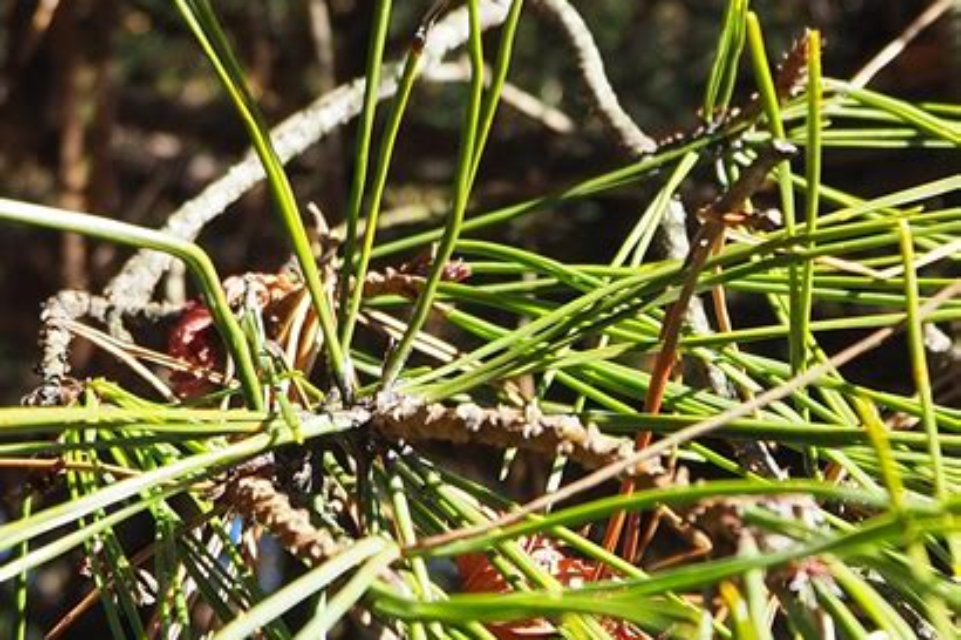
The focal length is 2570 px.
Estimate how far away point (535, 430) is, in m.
0.49
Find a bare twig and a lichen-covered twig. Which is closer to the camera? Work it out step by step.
Bare twig: pixel (594, 73), depth ≈ 70.6 cm
Lichen-covered twig: pixel (498, 430), depth ≈ 50.0 cm
Comparison: 50.0 < 70.6
Answer: lichen-covered twig
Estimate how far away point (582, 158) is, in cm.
101.5
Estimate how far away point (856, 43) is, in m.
1.00
